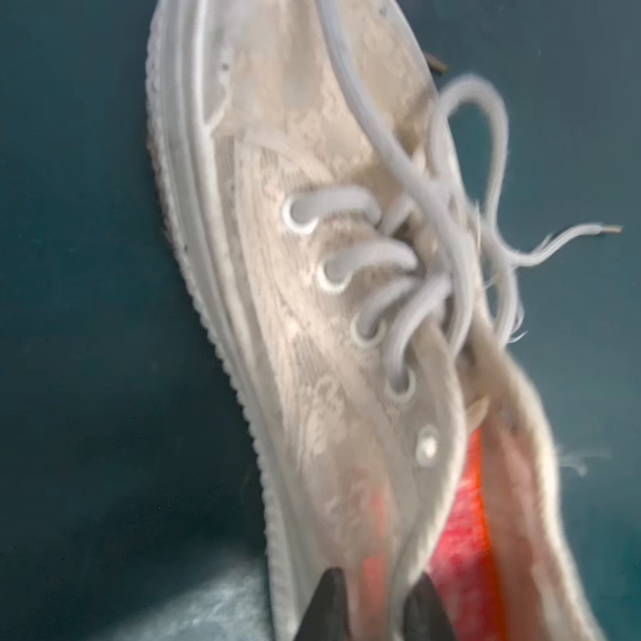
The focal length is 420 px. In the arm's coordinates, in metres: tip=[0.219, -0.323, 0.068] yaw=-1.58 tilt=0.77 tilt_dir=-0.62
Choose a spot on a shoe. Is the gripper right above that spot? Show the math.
Shoe: pixel (335, 321)
Spot straight below the gripper: (300, 540)
Offset right in the picture ≈ -0.008 m (measured in the arm's xy plane; from this camera angle, the point appears right of the landing spot)
Offset up in the picture ≈ 0.062 m
Picture right, in the arm's axes = (cos(yaw), sin(yaw)) = (cos(-1.58), sin(-1.58)) = (-0.009, -1.000)
Picture up, in the arm's axes = (-sin(yaw), cos(yaw)) = (1.000, -0.009)
Move = offset right × picture right + offset up × picture up = -0.008 × (-0.009, -1.000) + 0.062 × (1.000, -0.009) = (0.062, 0.007) m
Goal = tip + move = (0.219, -0.323) + (0.062, 0.007) = (0.281, -0.316) m
Length of the move = √(0.062² + 0.007²) = 0.062 m
Lined up (within 0.02 m)? 0.062 ≥ 0.02, so no
